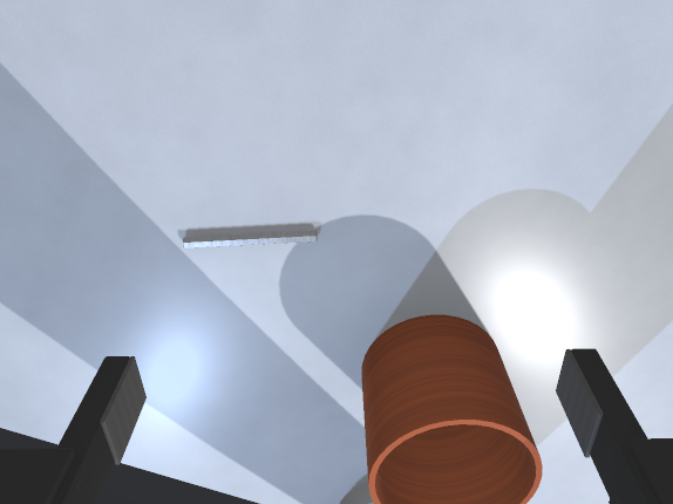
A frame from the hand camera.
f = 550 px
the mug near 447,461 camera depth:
318 millimetres
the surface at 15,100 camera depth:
248 millimetres
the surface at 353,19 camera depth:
231 millimetres
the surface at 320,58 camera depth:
239 millimetres
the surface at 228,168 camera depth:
264 millimetres
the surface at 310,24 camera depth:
232 millimetres
